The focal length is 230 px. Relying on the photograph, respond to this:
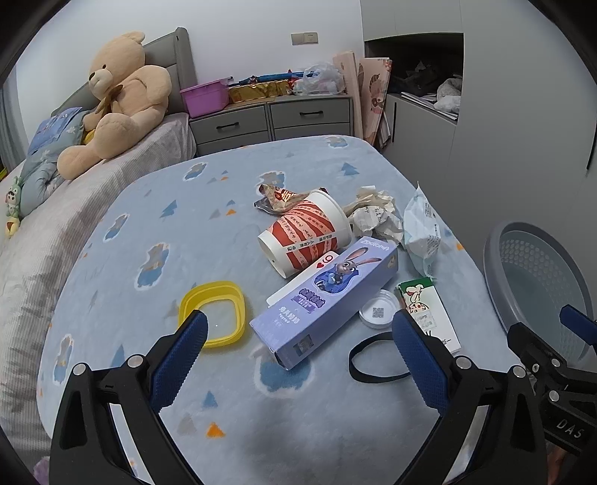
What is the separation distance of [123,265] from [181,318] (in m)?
0.191

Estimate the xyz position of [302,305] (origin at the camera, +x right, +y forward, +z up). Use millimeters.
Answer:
(2, 184, -41)

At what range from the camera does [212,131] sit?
109.8 cm

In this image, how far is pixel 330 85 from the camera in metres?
1.019

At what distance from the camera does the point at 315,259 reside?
234 mm

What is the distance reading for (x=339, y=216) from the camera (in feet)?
0.732

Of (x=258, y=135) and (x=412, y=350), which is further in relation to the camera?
(x=258, y=135)

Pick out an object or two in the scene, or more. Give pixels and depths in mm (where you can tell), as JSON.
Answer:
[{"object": "yellow ring", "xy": [213, 312]}, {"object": "red-and-white paper cup", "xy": [304, 233], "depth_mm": 217}, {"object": "clear lid", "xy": [378, 309]}, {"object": "white wrapper", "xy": [422, 231]}, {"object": "purple carton", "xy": [328, 295], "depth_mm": 184}, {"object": "black band", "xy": [373, 360]}]

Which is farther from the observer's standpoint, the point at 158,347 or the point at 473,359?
the point at 473,359

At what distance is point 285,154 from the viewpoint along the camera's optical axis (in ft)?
1.583

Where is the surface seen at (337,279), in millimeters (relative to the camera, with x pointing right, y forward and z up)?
(33, 196, -22)

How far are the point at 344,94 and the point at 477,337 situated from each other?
4.379 ft

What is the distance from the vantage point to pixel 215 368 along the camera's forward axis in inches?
7.22

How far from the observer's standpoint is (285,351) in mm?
159

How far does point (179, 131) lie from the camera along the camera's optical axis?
93.8 centimetres

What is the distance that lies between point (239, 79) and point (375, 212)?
4.980 ft

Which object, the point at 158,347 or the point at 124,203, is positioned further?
the point at 124,203

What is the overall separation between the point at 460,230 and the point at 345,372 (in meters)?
0.786
